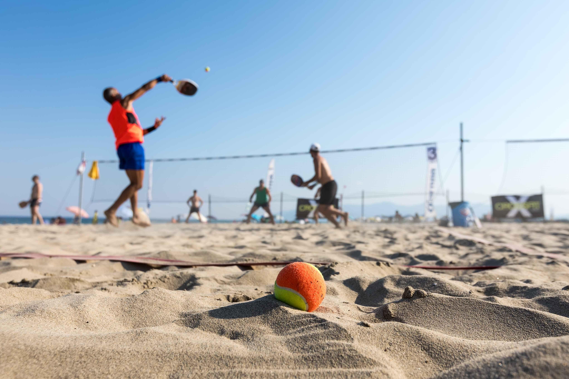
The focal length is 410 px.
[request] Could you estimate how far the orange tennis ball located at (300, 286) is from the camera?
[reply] 529mm
